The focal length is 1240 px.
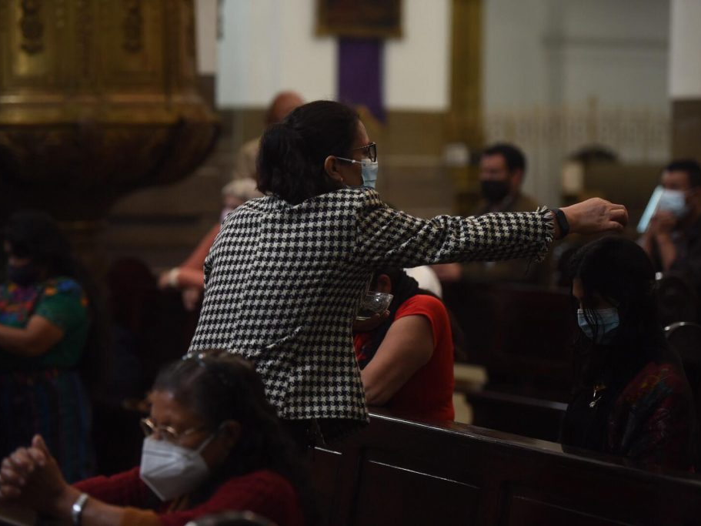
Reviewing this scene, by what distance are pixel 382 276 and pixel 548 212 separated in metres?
0.86

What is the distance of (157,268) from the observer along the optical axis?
8.53 meters

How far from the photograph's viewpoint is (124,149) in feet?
19.4

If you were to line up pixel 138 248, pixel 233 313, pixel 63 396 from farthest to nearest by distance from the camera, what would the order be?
pixel 138 248
pixel 63 396
pixel 233 313

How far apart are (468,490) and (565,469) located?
1.17ft

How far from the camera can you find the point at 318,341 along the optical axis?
2668 mm

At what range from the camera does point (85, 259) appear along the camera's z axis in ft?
20.9

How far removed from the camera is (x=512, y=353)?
6.15m

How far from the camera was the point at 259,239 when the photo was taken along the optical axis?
2.70 metres

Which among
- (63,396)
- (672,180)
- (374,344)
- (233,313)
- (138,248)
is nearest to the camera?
(233,313)

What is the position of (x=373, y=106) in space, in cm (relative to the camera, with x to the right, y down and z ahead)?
(19, -130, 1033)

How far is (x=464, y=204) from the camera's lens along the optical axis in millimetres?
12302

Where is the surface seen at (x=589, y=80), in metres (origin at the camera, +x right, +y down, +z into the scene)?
(2.73, -2.09, 14.25)

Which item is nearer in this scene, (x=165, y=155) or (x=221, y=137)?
(x=165, y=155)

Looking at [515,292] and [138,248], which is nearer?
[515,292]

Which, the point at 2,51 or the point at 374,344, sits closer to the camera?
the point at 374,344

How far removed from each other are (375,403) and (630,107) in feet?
36.6

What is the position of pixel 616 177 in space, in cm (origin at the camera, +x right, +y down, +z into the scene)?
(278, -89, 1298)

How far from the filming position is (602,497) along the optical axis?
2747 mm

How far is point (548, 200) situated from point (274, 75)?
15.5ft

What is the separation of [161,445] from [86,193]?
4.11m

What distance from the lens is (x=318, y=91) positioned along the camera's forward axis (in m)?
10.0

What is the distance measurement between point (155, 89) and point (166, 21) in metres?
0.33
